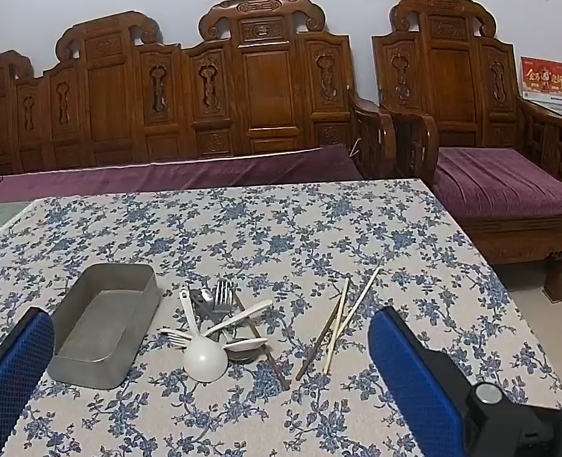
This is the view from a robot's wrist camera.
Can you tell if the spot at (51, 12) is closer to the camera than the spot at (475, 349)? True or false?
False
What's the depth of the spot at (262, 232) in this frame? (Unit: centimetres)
About 74.7cm
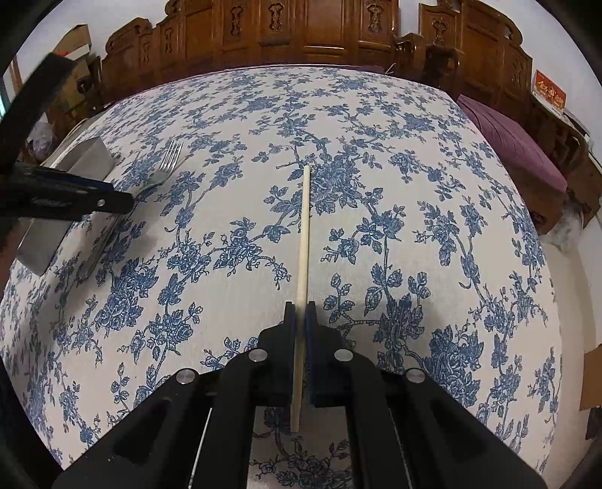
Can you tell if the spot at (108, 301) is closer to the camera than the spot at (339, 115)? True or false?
True
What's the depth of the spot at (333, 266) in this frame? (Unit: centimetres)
About 14.6cm
